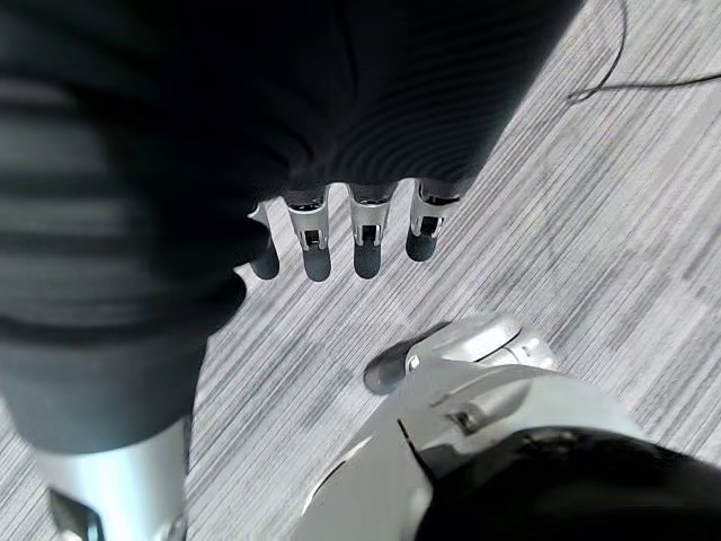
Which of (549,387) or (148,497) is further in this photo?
(549,387)

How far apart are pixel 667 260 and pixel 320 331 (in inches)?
23.15

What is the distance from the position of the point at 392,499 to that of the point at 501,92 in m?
0.140

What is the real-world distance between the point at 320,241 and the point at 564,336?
0.541 metres

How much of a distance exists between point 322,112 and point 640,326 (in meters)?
0.715

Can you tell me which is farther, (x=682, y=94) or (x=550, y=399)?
(x=682, y=94)

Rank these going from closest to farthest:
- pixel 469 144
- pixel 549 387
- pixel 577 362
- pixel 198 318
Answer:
pixel 198 318, pixel 469 144, pixel 549 387, pixel 577 362

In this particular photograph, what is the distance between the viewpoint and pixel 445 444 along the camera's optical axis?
155mm

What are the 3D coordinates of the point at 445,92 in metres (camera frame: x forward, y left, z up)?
(0.065, -0.019, 0.035)

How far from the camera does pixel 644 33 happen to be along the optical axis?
0.617 m

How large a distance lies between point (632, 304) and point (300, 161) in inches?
27.64

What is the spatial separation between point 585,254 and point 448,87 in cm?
64.7

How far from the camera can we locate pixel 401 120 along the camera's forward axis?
0.076m

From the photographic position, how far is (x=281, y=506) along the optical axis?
55.8cm

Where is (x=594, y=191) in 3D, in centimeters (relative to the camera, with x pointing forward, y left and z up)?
(59.7, -41.9, 16.2)

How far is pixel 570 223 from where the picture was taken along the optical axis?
0.591m

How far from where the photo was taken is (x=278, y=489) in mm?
559

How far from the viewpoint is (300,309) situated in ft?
1.881

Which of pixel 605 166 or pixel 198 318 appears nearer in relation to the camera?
pixel 198 318

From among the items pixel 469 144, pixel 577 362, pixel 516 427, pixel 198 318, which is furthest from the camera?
pixel 577 362

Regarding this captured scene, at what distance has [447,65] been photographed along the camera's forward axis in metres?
0.058

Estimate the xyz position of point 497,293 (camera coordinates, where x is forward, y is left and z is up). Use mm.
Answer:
(578, -249, -10)

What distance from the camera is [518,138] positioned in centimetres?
59.5
